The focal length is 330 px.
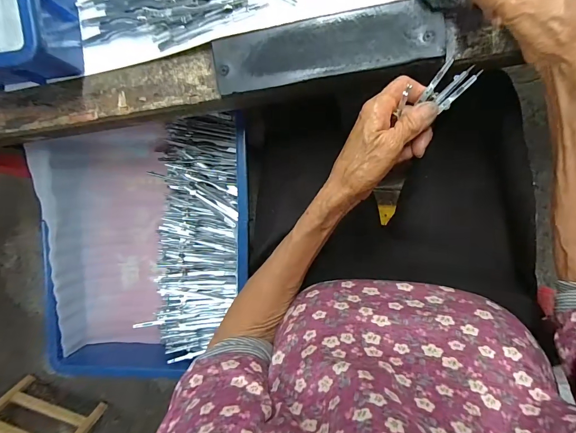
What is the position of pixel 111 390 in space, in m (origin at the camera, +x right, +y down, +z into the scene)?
(-0.682, 0.676, 1.348)

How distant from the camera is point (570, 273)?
28.1cm

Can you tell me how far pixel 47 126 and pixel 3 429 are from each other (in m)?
1.327

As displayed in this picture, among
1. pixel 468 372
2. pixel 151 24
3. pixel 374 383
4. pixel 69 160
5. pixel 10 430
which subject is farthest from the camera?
pixel 10 430

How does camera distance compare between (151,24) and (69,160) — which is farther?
(69,160)

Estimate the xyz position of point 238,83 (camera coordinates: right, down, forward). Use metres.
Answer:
(-0.047, -0.128, 0.320)

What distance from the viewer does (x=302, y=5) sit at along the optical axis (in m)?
0.313

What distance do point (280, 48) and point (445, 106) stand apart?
0.163m

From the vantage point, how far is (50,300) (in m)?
0.504

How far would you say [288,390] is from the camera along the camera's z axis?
10.55 inches

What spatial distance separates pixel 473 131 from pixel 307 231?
0.281 metres

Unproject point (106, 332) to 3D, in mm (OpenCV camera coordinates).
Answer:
(-298, 190, 569)

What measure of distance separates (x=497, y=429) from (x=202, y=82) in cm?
37.9

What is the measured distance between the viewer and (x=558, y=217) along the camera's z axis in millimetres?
278

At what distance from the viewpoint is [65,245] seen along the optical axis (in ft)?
1.710

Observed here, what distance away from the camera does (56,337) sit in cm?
51.2

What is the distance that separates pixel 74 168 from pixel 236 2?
0.369m

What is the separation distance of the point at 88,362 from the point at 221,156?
390mm

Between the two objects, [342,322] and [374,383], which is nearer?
[374,383]

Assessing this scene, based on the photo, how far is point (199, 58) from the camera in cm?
33.6

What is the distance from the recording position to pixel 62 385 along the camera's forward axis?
1279 millimetres

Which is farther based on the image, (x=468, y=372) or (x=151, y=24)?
(x=151, y=24)

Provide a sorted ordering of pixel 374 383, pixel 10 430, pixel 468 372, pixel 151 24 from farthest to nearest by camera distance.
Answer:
pixel 10 430
pixel 151 24
pixel 468 372
pixel 374 383
